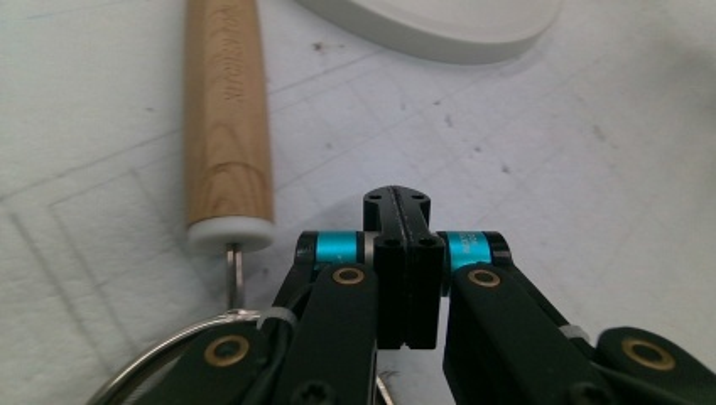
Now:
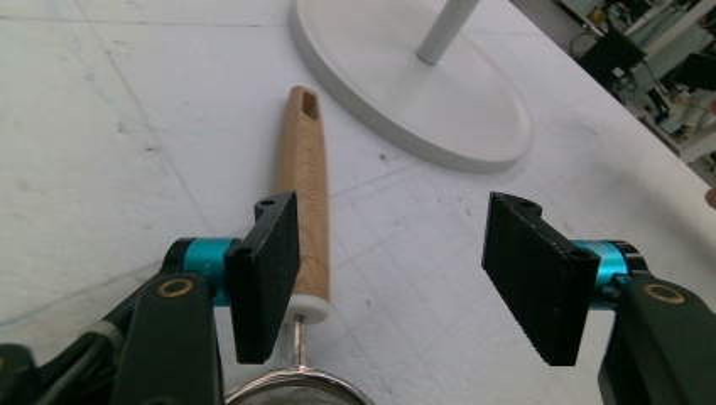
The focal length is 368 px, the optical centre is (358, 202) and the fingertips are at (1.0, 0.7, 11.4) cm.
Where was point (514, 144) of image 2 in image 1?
[530, 16]
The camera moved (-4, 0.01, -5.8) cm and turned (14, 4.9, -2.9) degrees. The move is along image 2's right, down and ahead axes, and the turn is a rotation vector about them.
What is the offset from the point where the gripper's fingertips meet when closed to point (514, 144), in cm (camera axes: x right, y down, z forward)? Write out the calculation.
Same point in image 1: (530, 16)
Lens distortion: small
Corrected for the turn = (530, 16) rotated by (-14, -4.9, 2.9) degrees = (487, 129)
Shift in x = 487 - 514 = -27 px
Pixels from centre = 487 - 358 = 129 px
Depth = (focal length * move right - pixels from centre * move ahead) / shift = (368 * (-4) - 129 * (-5.8)) / (-27) = (-1472 - (-748.2)) / (-27) = -723.8 / (-27) = 26.8 cm
Right of the camera = (x - centre x) * depth / focal length = (514 - 358) * 26.8 / 368 = 11.4 cm
Down from the camera = (y - centre y) * depth / focal length = (144 - 202) * 26.8 / 368 = -4.2 cm
Offset = (right, down, depth) - fingertips = (11.4, -4.2, 26.8) - (1.0, 0.7, 11.4) = (10.4, -4.9, 15.4) cm
Between the fingers? no
